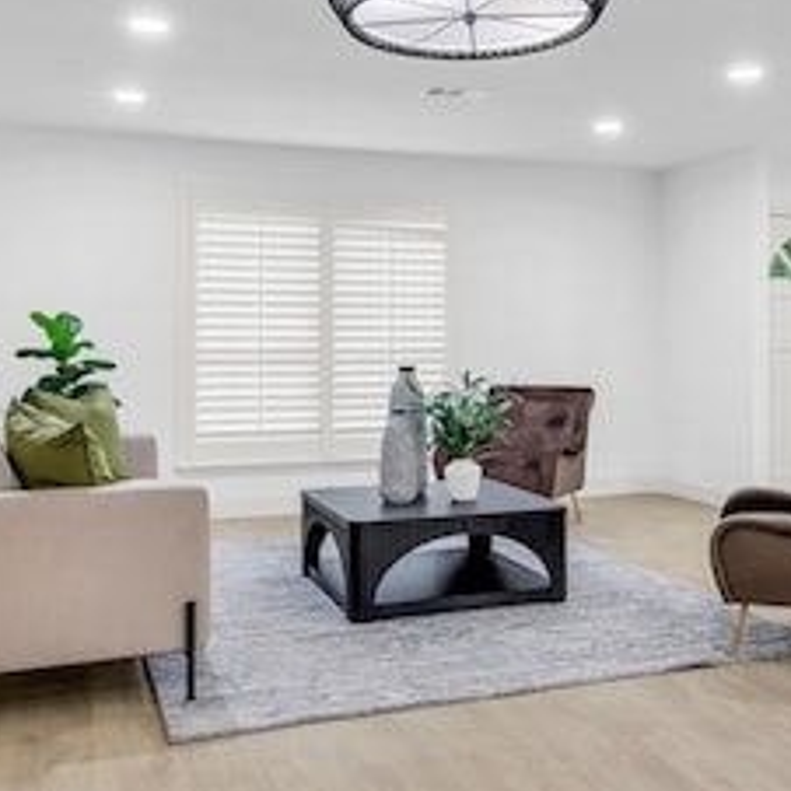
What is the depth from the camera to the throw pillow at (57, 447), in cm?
341.6
